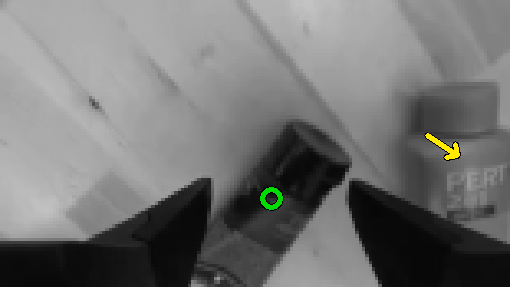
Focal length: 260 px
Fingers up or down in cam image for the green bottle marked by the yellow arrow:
Up
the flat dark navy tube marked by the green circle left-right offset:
0.005 m to the left
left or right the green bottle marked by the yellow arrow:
Right
